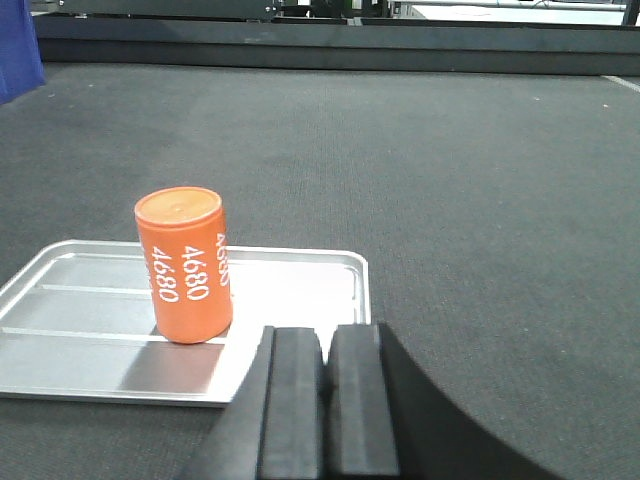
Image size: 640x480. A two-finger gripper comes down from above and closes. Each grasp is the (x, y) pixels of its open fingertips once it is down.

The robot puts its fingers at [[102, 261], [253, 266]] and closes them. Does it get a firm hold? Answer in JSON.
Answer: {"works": true}

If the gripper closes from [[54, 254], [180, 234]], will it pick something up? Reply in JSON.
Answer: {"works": false, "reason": "finger_hits_object"}

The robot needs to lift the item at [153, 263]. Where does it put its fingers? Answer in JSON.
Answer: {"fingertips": [[121, 261], [245, 243]]}

